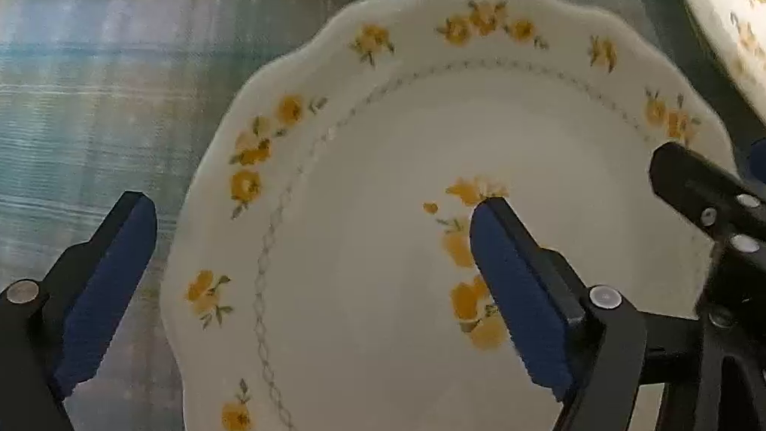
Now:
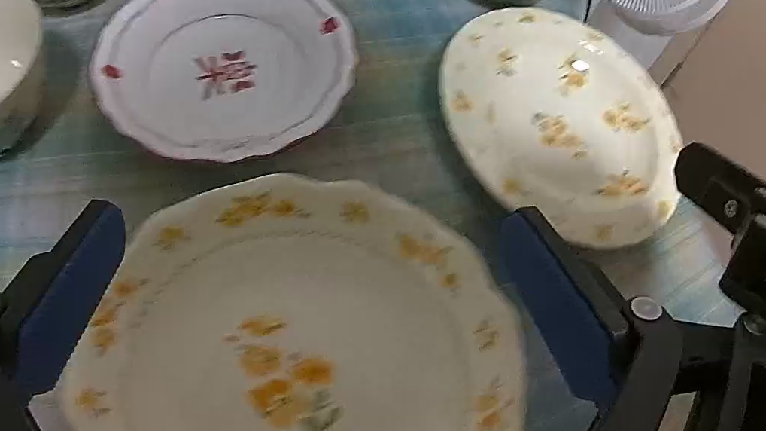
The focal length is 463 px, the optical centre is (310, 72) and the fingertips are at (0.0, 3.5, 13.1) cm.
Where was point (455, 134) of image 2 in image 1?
out of view
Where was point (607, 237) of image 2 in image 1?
out of view
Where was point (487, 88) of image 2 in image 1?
out of view
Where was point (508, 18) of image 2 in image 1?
out of view
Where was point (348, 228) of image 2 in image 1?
[591, 73]
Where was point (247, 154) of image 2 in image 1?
out of view
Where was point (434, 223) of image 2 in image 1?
[687, 84]
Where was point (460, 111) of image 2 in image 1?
out of view
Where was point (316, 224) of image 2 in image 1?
[554, 60]
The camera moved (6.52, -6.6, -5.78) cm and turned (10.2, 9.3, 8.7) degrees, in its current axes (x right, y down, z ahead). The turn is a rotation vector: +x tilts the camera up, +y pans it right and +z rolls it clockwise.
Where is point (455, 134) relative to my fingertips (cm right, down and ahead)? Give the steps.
Same point in image 1: out of view, so can't triangulate
Depth ≈ 26.1 cm
Right of the camera ≈ 8.5 cm
Down from the camera ≈ 3.6 cm
Offset = (right, down, depth) − fingertips = (8.5, 3.6, 26.1) − (0.0, 3.5, 13.1) = (8.5, 0.1, 13.0) cm
Would the fingertips close on that exact spot? no
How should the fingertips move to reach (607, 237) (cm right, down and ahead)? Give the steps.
Same point in image 1: out of view, so can't triangulate
Depth ≈ 21.6 cm
Right of the camera ≈ 17.2 cm
Down from the camera ≈ 9.6 cm
Offset = (right, down, depth) − fingertips = (17.2, 9.6, 21.6) − (0.0, 3.5, 13.1) = (17.2, 6.1, 8.5) cm
Would the fingertips close on that exact spot? no
